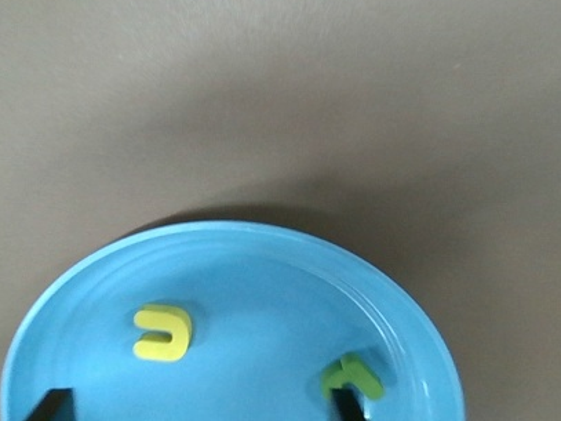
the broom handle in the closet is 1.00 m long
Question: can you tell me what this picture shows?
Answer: a blue plate on a grey-brown surface with a yellow u-shaped piece and a green piece on it, and dark gripper tips at the bottom edge.

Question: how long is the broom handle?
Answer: 1.00 m

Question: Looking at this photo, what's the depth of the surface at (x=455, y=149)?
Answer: Approx. 21.7 cm

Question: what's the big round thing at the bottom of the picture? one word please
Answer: plate

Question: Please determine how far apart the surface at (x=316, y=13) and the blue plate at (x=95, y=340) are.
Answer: Approx. 16.5 cm

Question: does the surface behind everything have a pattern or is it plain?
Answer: it's plain grey-brown with no obvious pattern, just some soft shadows.

